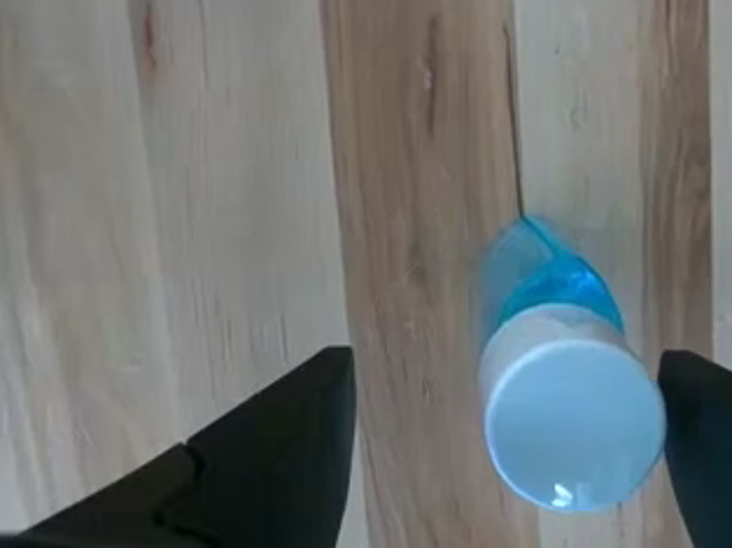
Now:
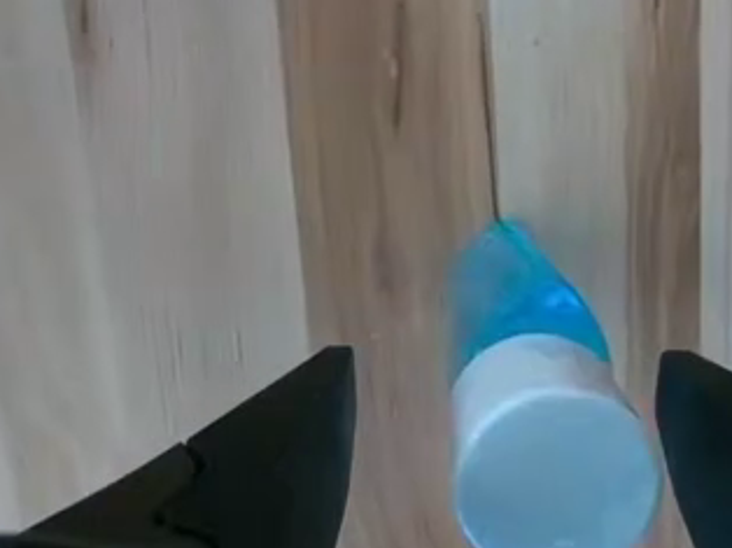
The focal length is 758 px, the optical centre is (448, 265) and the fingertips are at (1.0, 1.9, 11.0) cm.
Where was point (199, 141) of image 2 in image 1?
[250, 145]
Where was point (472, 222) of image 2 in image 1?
[498, 219]
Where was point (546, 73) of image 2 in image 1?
[566, 81]
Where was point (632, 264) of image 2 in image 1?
[648, 258]
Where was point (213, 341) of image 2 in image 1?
[260, 329]
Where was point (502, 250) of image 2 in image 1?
[525, 244]
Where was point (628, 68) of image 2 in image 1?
[642, 76]
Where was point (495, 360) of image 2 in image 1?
[518, 327]
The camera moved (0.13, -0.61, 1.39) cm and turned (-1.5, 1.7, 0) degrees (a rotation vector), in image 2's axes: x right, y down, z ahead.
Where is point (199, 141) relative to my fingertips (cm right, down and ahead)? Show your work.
Same point in image 1: (250, 145)
Lens distortion: small
Without the rotation = (250, 145) rotated by (1.5, -1.7, 0) degrees = (225, 123)
Shift in x = 225 - 199 = 26 px
Pixels from centre = 225 - 448 = -223 px
Depth = (focal length * move right - pixels from centre * move ahead) / shift = (758 * 0.13 - (-223) * 1.39) / 26 = (98.54 - (-309.97)) / 26 = 408.51 / 26 = 15.7 cm
Right of the camera = (x - centre x) * depth / focal length = (199 - 448) * 15.7 / 758 = -5.2 cm
Down from the camera = (y - centre y) * depth / focal length = (141 - 265) * 15.7 / 758 = -2.6 cm
From the fingertips = (right, down, depth) - fingertips = (-5.2, -2.6, 15.7) - (1.0, 1.9, 11.0) = (-6.2, -4.5, 4.7) cm
Between the fingers? no
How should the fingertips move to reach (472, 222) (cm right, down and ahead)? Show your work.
Same point in image 1: (498, 219)
Lens distortion: small
Without the rotation = (498, 219) rotated by (1.5, -1.7, 0) degrees = (476, 199)
Shift in y = 199 - 222 = -23 px
Pixels from centre = 199 - 265 = -66 px
Depth = (focal length * move down - pixels from centre * move ahead) / shift = (758 * (-0.61) - (-66) * 1.39) / (-23) = (-462.38 - (-91.74)) / (-23) = -370.64 / (-23) = 16.1 cm
Right of the camera = (x - centre x) * depth / focal length = (472 - 448) * 16.1 / 758 = 0.5 cm
Down from the camera = (y - centre y) * depth / focal length = (222 - 265) * 16.1 / 758 = -0.9 cm
From the fingertips = (right, down, depth) - fingertips = (0.5, -0.9, 16.1) - (1.0, 1.9, 11.0) = (-0.5, -2.8, 5.1) cm
Between the fingers? no
